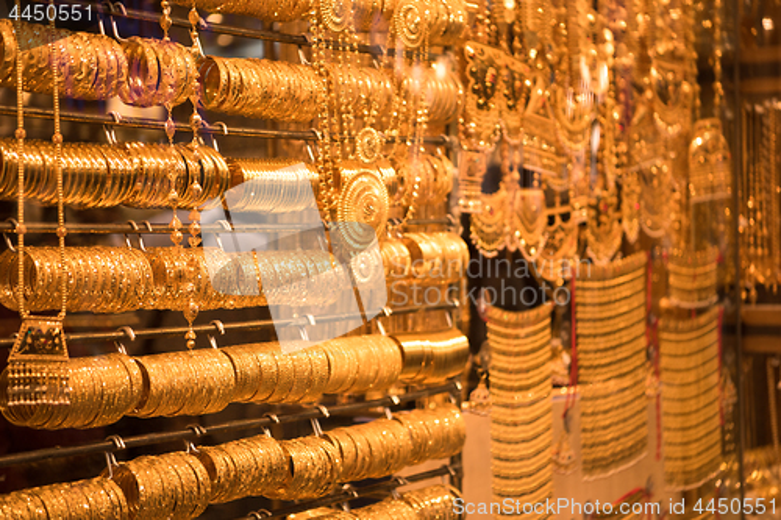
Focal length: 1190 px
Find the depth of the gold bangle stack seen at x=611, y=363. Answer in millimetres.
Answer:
About 1163 mm
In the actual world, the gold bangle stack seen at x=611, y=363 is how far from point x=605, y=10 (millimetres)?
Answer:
About 345 mm
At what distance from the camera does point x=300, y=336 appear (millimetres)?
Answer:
About 920 mm
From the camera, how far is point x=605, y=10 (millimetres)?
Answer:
About 1157 mm
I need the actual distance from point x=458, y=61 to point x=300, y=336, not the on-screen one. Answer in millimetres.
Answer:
About 285 mm
